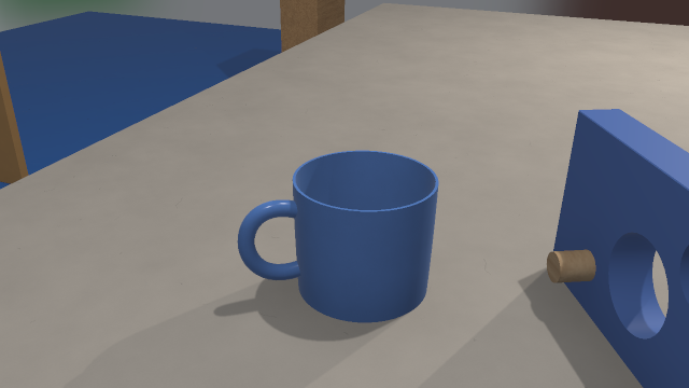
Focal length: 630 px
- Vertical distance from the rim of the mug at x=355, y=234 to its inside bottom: 0.069 metres
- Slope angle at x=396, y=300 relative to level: 88 degrees
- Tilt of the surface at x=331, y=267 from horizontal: 88 degrees
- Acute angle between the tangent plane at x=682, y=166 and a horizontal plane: 0 degrees
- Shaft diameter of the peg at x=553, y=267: 0.018 metres
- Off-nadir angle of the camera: 64 degrees
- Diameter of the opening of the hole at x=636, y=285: 0.054 metres
